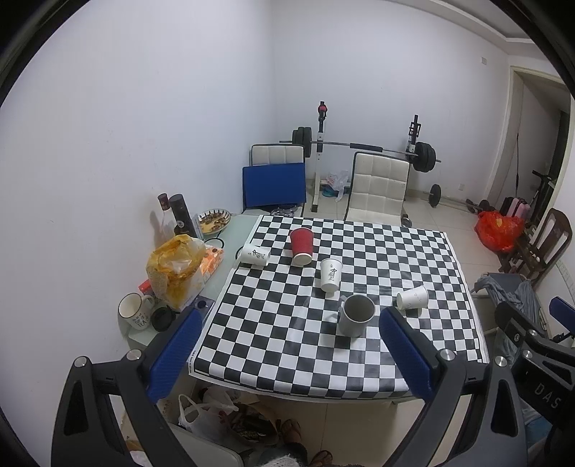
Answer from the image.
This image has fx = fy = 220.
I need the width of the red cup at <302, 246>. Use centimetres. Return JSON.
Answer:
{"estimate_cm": 7.6}
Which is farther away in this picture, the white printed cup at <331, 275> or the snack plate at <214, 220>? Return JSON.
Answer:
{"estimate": "snack plate"}
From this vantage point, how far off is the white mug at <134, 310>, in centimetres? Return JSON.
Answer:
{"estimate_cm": 56.3}
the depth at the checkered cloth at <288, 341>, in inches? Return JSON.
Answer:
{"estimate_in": 22.4}
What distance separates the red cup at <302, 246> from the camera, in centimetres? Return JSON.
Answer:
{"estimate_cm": 76.0}
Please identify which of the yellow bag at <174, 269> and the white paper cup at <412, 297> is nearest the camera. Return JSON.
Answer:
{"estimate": "yellow bag"}
